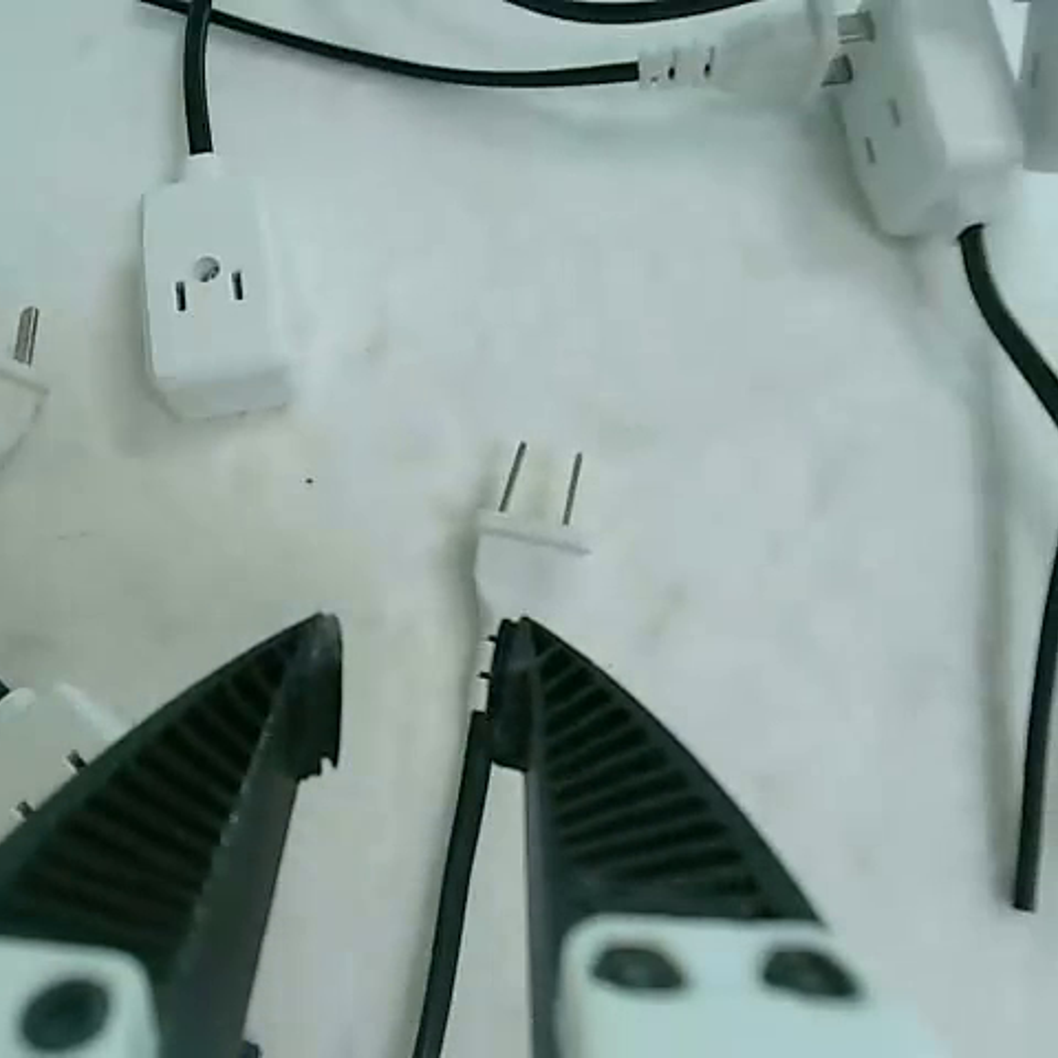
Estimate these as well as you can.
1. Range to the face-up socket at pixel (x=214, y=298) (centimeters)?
About 20.6 centimeters from the camera.
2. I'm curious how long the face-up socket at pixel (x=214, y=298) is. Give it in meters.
Looks like 0.053 meters.
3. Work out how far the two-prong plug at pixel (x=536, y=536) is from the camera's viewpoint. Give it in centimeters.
Close to 20.1 centimeters.
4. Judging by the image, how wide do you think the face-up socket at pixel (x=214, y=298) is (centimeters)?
About 2.7 centimeters across.
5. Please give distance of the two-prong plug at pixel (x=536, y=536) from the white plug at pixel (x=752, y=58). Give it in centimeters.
About 11.4 centimeters.
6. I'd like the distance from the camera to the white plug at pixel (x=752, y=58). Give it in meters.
It's 0.215 meters away.
